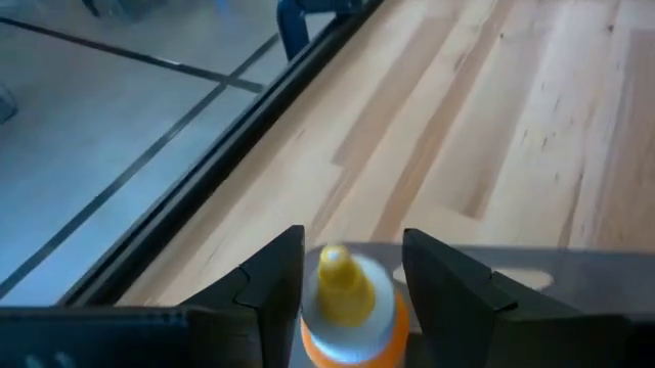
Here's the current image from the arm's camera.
Please determine how far apart the point at [290, 276] and the yellow cap located at [347, 301] are.
0.015 m
what depth is the point at [280, 171] at
(A) 0.123 m
(B) 0.261 m
(B) 0.261 m
Is it the point at [290, 276] or the point at [423, 15] that's closer to the camera?
(A) the point at [423, 15]
(B) the point at [290, 276]
(B) the point at [290, 276]
